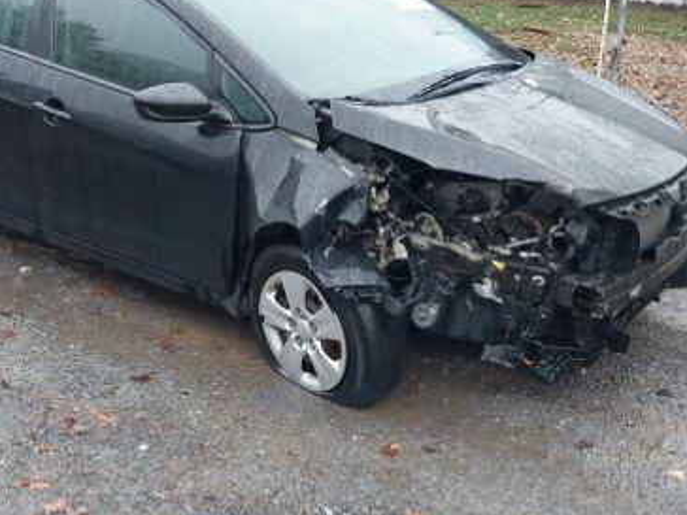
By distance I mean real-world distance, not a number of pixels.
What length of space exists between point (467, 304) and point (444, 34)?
1.68 m

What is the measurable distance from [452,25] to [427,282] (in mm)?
1797

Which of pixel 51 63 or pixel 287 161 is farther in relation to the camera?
pixel 51 63

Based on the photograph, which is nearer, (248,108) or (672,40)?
(248,108)

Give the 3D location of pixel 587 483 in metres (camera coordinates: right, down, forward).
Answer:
(0.81, 0.75, 3.39)

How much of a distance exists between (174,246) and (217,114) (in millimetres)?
618

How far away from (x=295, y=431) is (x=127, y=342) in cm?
100

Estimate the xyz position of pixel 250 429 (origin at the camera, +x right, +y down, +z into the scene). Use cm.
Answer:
(-34, 62, 362)

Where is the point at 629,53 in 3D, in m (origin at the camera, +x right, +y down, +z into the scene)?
(3.23, -2.31, 11.28)

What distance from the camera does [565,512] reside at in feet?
10.6

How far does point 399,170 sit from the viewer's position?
351 centimetres

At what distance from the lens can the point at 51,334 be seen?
4.28 metres

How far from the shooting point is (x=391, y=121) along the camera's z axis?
3509 mm

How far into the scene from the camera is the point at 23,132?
439 centimetres

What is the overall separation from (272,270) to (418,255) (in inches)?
23.2

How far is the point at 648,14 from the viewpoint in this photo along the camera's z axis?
50.0 feet

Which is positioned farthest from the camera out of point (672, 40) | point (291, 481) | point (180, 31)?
point (672, 40)

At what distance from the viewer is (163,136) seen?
153 inches

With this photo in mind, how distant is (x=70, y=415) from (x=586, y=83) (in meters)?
2.61

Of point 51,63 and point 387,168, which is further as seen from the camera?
point 51,63

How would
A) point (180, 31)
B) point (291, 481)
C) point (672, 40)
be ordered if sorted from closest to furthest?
point (291, 481) < point (180, 31) < point (672, 40)

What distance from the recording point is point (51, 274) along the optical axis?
4.90 metres

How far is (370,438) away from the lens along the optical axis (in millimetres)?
3581
